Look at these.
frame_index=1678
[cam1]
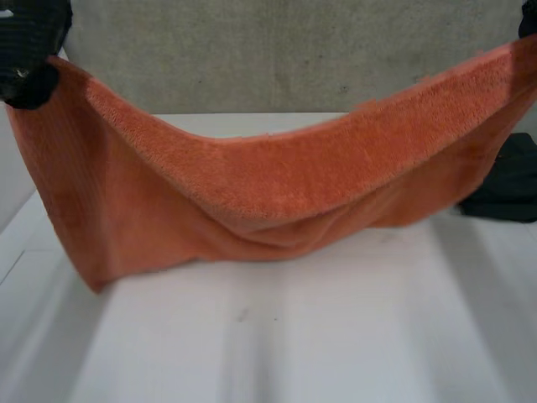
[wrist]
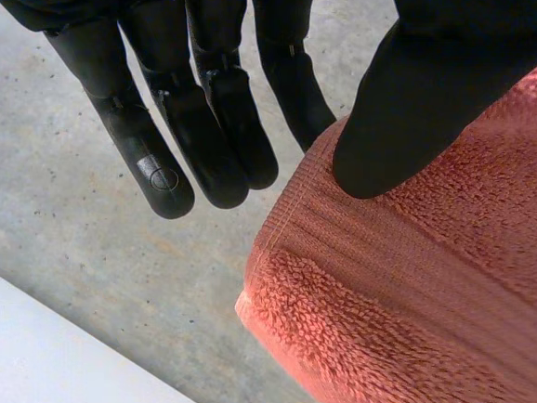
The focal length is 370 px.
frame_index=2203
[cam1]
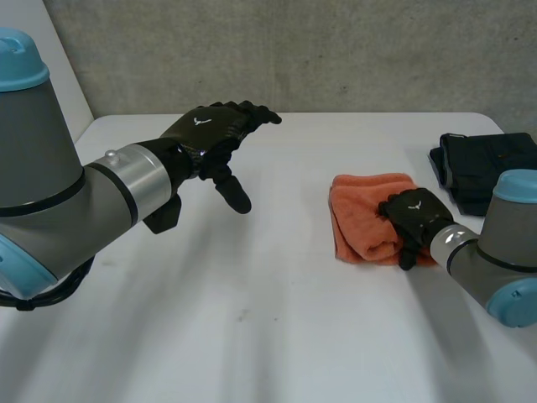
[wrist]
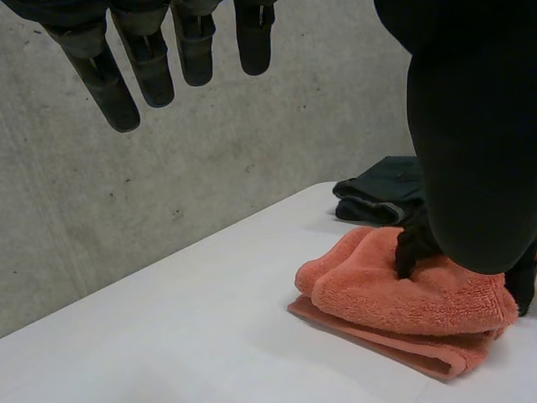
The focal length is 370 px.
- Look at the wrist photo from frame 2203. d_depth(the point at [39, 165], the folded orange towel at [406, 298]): 0.236 meters
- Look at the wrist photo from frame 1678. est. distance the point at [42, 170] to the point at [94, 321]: 0.329 meters
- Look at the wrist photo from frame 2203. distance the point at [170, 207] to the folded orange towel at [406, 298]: 0.514 meters
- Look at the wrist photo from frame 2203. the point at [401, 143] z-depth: 1.313 meters
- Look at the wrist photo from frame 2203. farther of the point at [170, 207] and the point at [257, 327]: the point at [170, 207]
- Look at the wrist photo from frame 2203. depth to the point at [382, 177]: 0.709 meters
